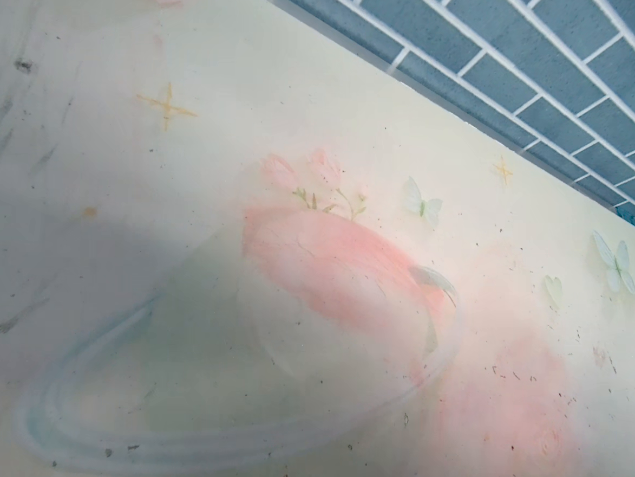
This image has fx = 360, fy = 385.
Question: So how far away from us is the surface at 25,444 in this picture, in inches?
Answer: About 6.4 inches

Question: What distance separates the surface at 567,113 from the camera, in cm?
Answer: About 41.4 centimetres

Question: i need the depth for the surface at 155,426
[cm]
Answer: About 18.0 centimetres

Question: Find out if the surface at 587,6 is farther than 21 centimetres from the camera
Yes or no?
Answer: Yes

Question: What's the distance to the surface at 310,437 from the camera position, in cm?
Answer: About 20.6 centimetres

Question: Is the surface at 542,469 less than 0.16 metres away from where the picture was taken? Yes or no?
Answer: No

